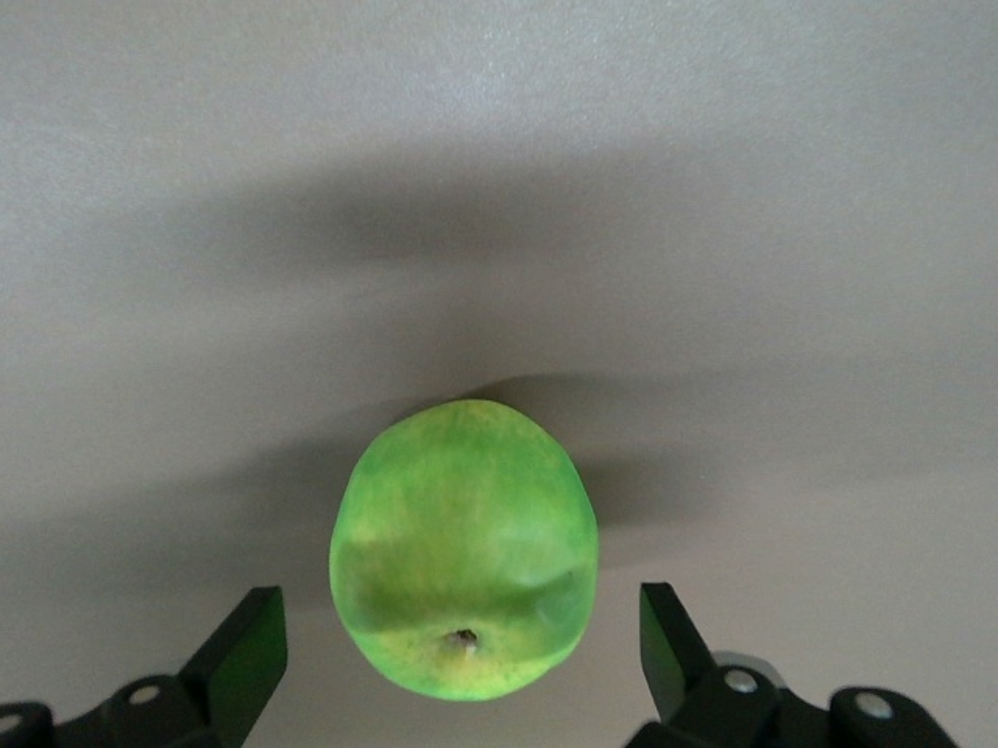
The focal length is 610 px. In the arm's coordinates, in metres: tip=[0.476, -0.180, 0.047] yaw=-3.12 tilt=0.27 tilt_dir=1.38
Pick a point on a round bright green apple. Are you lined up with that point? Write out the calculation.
Round bright green apple: pixel (463, 550)
Where the gripper would land: (462, 595)
Gap right in the picture ≈ 0.001 m
Gap up in the picture ≈ 0.021 m
Picture right, in the arm's axes = (cos(yaw), sin(yaw)) = (cos(-3.12), sin(-3.12)) = (-1.000, -0.022)
Picture up, in the arm's axes = (-sin(yaw), cos(yaw)) = (0.022, -1.000)
Move = gap right · picture right + gap up · picture up = 0.001 · (-1.000, -0.022) + 0.021 · (0.022, -1.000) = (-0.001, -0.021) m
New position = tip + move = (0.476, -0.180) + (-0.001, -0.021) = (0.475, -0.201) m
Length of the move = √((-0.001)² + (-0.021)²) = 0.021 m
Lined up (within 0.02 m)? 0.021 ≥ 0.02, so no
